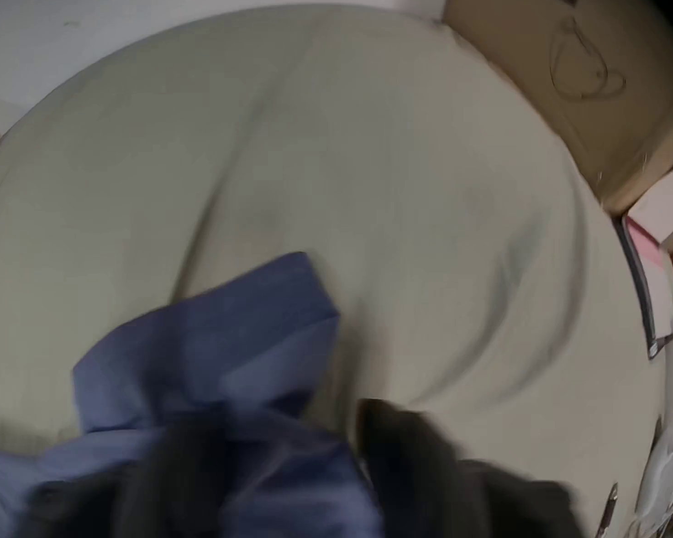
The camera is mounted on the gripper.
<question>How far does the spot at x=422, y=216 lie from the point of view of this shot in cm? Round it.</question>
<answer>14</answer>
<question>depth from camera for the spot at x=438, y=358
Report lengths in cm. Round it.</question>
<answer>11</answer>
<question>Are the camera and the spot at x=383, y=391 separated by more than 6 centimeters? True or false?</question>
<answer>True.</answer>
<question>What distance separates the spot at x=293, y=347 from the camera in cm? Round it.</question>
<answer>10</answer>
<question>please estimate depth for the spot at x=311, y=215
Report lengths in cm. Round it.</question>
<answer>13</answer>
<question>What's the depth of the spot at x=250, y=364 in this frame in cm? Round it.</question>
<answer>10</answer>
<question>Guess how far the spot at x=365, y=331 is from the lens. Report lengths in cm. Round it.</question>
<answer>11</answer>
